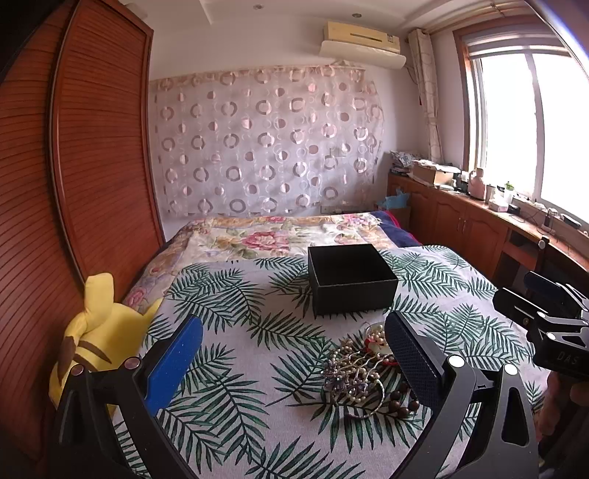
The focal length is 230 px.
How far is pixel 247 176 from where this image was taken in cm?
205.5

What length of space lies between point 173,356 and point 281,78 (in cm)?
230.1

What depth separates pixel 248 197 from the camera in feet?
7.045

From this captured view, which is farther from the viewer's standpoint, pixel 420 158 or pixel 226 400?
pixel 420 158

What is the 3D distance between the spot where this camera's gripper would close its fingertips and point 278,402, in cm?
15.7

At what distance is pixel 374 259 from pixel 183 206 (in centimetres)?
215.1

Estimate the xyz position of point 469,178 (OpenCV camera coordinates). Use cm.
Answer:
(139.8, -57.8, 133.7)

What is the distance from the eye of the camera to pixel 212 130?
5.929ft

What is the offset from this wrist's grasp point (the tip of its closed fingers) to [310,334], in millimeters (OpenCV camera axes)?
(23, 83, 176)

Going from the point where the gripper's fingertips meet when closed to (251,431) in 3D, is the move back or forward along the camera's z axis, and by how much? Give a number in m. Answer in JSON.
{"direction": "forward", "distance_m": 0.046}

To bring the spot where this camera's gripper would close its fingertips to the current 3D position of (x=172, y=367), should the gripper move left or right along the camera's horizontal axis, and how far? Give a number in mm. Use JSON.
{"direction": "left", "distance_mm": 49}

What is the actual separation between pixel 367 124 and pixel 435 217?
113.7cm

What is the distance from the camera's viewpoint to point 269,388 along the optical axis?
9.02 inches

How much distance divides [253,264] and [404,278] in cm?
31.9

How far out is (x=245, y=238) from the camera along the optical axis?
4.327 ft

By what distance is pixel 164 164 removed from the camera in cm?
185.5

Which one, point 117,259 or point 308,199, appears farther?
point 308,199

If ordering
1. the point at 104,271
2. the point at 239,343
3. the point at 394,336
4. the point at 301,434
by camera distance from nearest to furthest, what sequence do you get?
the point at 394,336
the point at 301,434
the point at 239,343
the point at 104,271

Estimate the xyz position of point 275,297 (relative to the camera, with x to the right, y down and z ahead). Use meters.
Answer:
(-0.033, 0.079, 0.383)

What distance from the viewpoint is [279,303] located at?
0.368 meters

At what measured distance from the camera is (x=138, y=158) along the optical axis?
94.4 centimetres

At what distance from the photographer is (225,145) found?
1.892 m

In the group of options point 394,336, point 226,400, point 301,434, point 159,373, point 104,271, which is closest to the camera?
point 159,373

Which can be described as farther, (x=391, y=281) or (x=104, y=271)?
(x=104, y=271)

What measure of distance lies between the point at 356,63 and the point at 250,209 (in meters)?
1.902

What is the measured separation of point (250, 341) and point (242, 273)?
0.597ft

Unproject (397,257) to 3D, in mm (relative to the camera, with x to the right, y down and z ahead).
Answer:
(240, 15, 488)
